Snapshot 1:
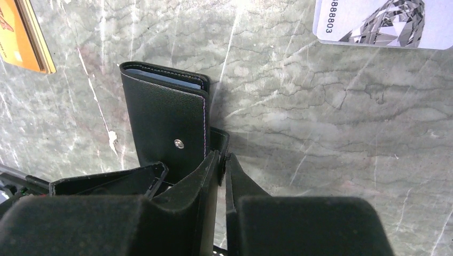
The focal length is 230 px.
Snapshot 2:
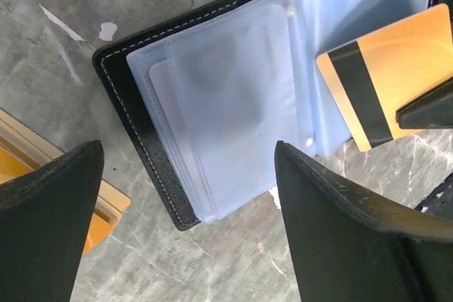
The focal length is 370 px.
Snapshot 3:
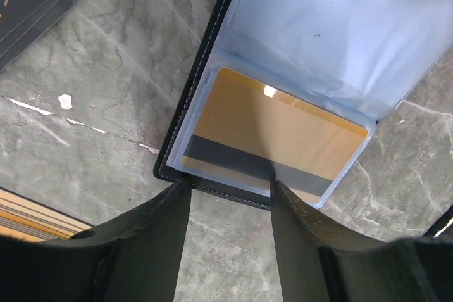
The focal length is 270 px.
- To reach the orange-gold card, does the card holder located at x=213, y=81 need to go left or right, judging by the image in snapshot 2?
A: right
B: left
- A
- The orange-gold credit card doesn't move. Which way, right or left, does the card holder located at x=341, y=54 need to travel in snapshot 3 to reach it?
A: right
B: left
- B
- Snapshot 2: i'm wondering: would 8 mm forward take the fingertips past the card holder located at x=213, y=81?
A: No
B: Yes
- A
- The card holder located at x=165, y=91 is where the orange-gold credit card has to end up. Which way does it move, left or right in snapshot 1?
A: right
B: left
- A
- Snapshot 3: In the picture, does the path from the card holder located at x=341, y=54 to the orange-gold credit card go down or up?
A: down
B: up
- A
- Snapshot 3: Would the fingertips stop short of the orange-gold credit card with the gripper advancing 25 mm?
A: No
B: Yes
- A
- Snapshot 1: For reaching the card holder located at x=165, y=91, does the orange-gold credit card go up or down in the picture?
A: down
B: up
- A
